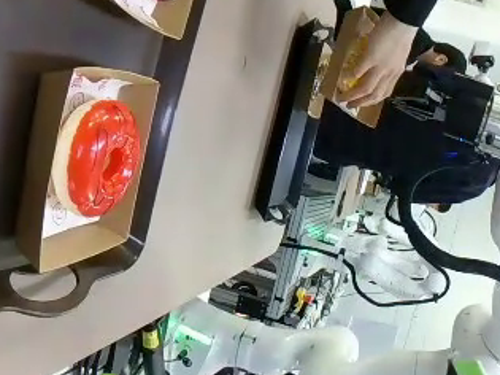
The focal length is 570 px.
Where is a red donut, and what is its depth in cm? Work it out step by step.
Pixel: (99, 150)
Edges: (84, 214), (109, 101)
Apparent size = √((109 - 84)² + (214 - 101)²) = 116 px
Physical size ≈ 8.7 cm
Depth = focal length · physical size / apparent size = 570 · 8.7 / 116 = 42.8 cm
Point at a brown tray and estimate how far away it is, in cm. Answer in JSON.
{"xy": [35, 23], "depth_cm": 34.4}
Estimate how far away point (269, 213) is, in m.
1.077
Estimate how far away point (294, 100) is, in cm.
107.5
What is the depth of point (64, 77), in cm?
35.6
